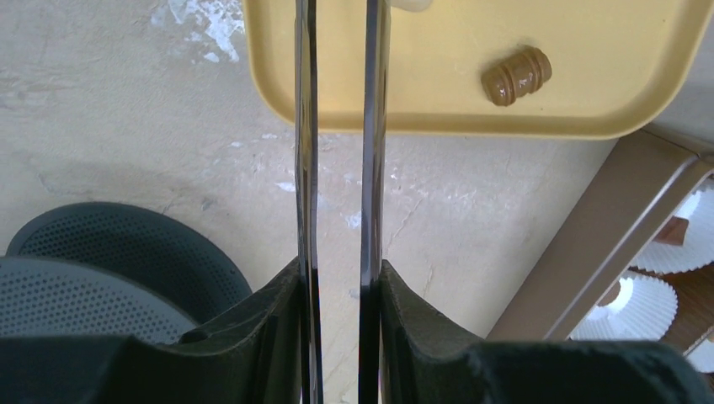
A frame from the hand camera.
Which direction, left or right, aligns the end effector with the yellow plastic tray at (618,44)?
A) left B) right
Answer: B
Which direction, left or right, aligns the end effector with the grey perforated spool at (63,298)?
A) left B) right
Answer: A
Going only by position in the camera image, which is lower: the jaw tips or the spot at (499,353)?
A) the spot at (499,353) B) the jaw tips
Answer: A
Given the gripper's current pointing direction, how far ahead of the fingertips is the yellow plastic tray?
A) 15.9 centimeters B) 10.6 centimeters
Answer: B
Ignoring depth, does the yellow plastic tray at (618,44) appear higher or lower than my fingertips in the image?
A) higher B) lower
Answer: A
